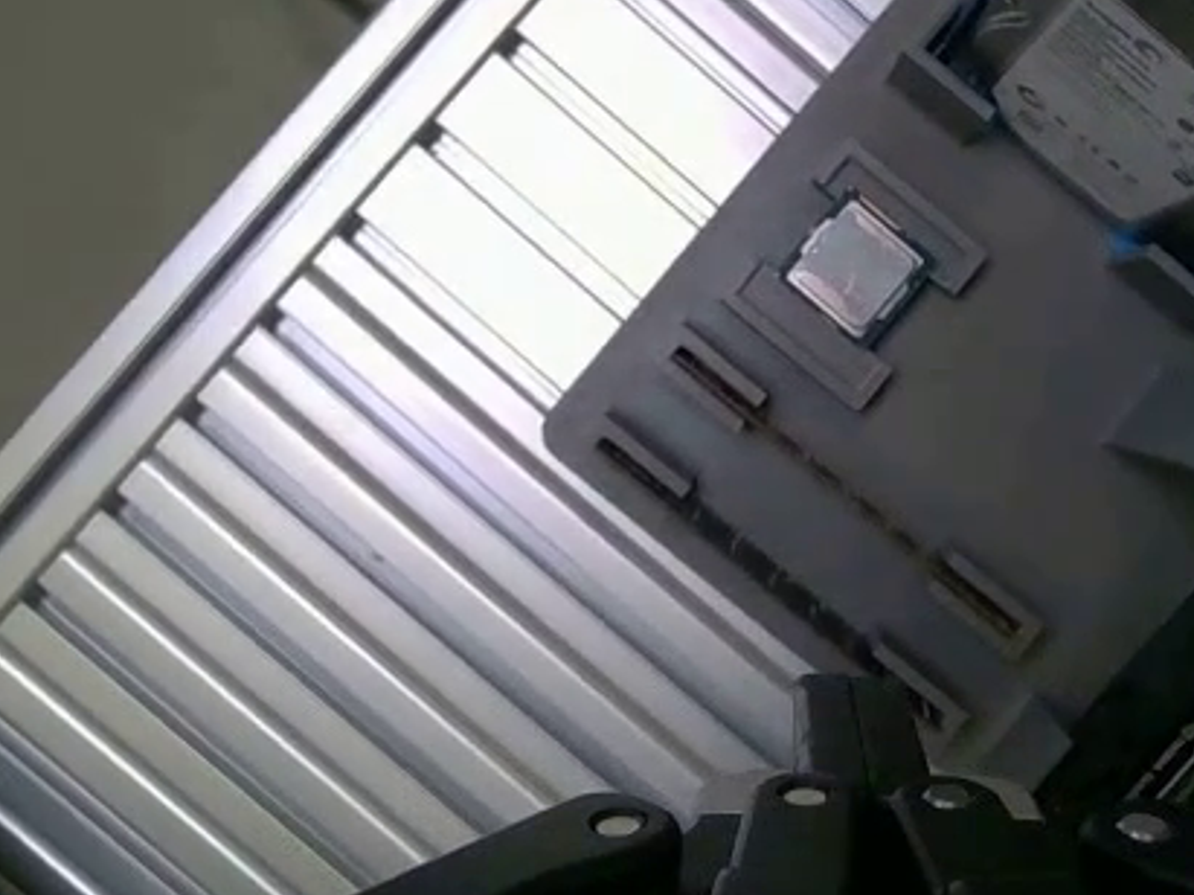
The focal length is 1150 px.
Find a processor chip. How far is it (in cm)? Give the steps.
Position in the image: (855, 271)
Edge pixels: (814, 233), (899, 304)
Size in pixels = √((899 − 814)² + (304 − 233)²) = 111 px
Actual size ≈ 3.4 cm
Depth = focal length × actual size ÷ size in pixels = 1150 × 3.4 ÷ 111 = 35.2 cm
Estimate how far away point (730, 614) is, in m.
0.374
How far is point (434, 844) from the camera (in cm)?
37.2
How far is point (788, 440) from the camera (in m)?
0.365
